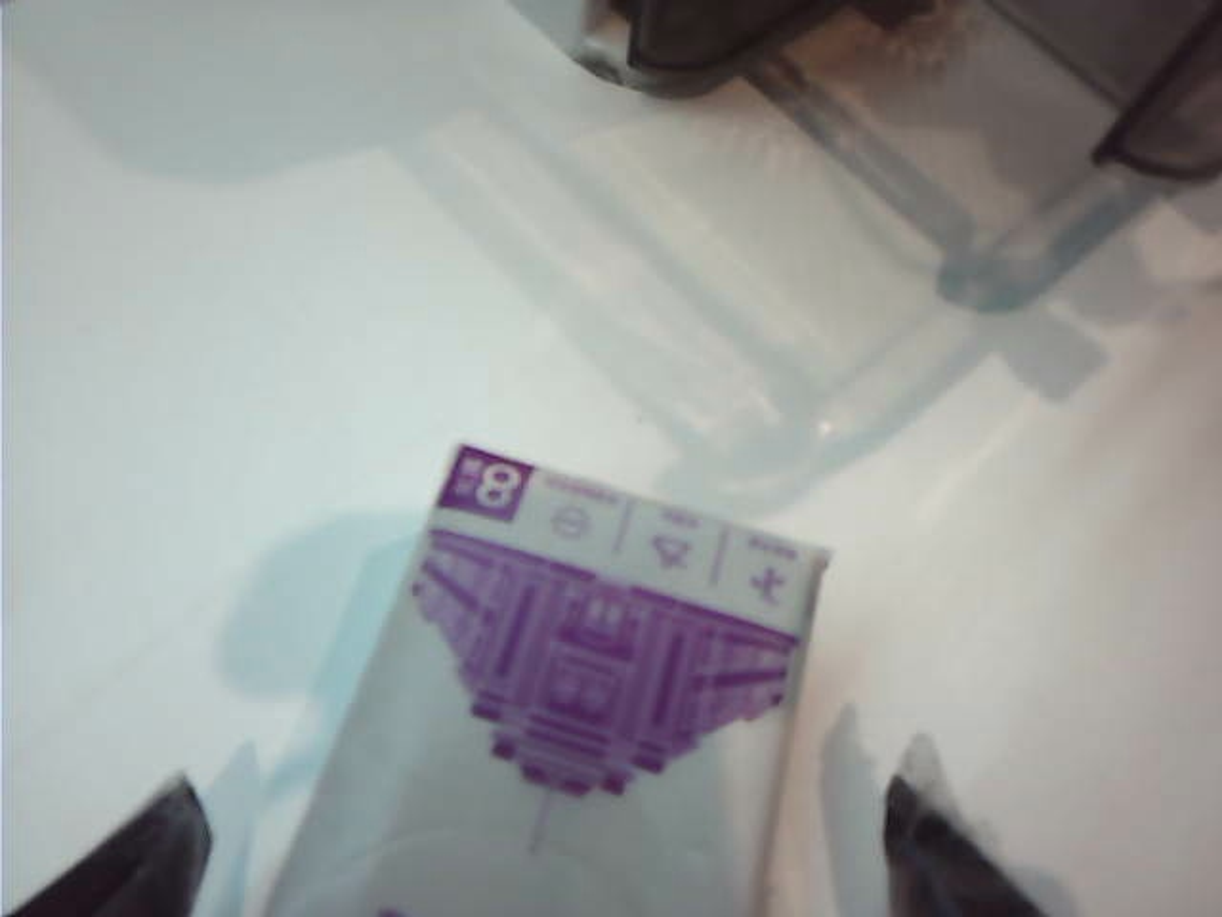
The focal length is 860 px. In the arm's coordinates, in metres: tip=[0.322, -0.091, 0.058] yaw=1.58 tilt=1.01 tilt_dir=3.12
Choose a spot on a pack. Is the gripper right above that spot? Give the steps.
Pack: pixel (573, 725)
Going straight down, the gripper lands at: (542, 811)
Gap right in the image: about 0.002 m
Gap up in the image: about 0.009 m
Image right, in the arm's axes = (cos(yaw), sin(yaw)) = (cos(1.58), sin(1.58)) = (-0.009, 1.000)
Image up, in the arm's axes = (-sin(yaw), cos(yaw)) = (-1.000, -0.009)
Move = gap right * image right + gap up * image up = 0.002 * (-0.009, 1.000) + 0.009 * (-1.000, -0.009) = (-0.009, 0.002) m
New position = tip + move = (0.322, -0.091) + (-0.009, 0.002) = (0.313, -0.089) m
Distance to move = sqrt((-0.009)^2 + 0.002^2) = 0.009 m
Lined up (within 0.02 m)? 0.009 < 0.02, so yes
